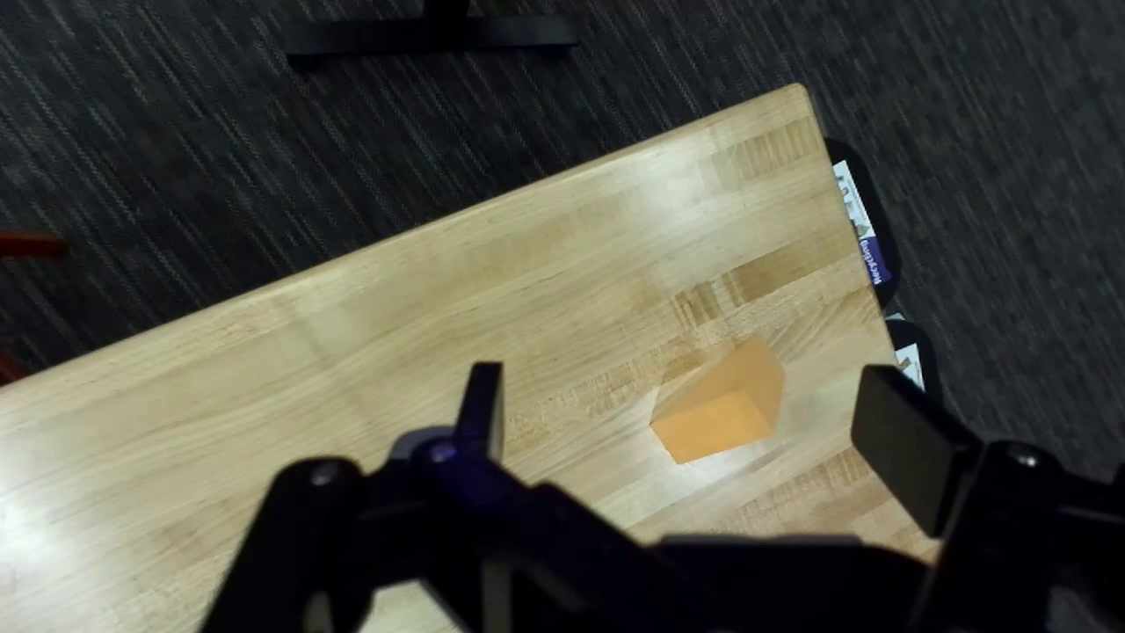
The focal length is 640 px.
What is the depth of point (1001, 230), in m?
1.74
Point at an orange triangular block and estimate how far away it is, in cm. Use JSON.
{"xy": [721, 416], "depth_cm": 42.6}
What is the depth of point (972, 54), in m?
1.69
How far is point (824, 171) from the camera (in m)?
0.46
